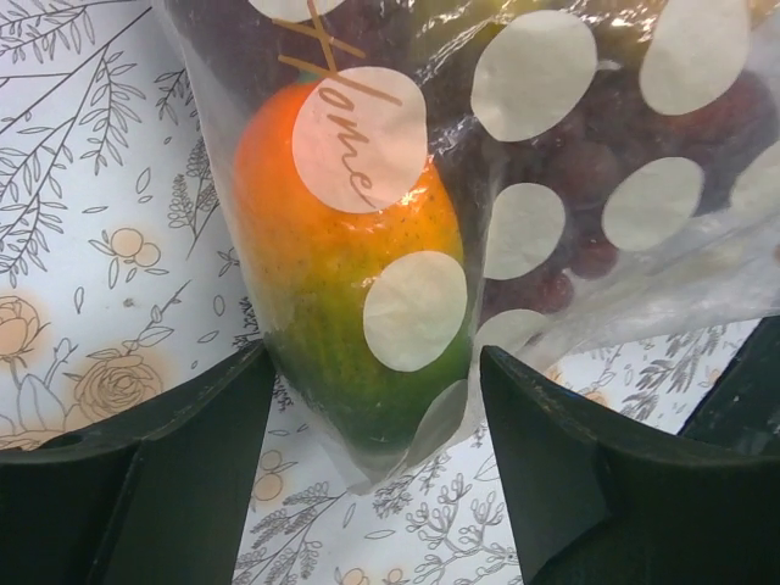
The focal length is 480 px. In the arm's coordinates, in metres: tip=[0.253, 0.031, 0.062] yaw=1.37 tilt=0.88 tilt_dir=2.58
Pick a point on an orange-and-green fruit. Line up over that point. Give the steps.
Orange-and-green fruit: pixel (312, 258)
Going straight down, the gripper lands at: (376, 354)
Gap right in the picture ≈ -0.030 m
Gap up in the picture ≈ 0.030 m
Picture right, in the arm's axes = (cos(yaw), sin(yaw)) = (cos(1.37), sin(1.37)) = (0.199, 0.980)
Picture up, in the arm's axes = (-sin(yaw), cos(yaw)) = (-0.980, 0.199)
Move = gap right · picture right + gap up · picture up = -0.030 · (0.199, 0.980) + 0.030 · (-0.980, 0.199) = (-0.035, -0.023) m
Target = tip + move = (0.253, 0.031) + (-0.035, -0.023) = (0.218, 0.008) m
Distance to move = √((-0.035)² + (-0.023)²) = 0.042 m
Lined up before moving (within 0.02 m)? 0.042 ≥ 0.02, so no
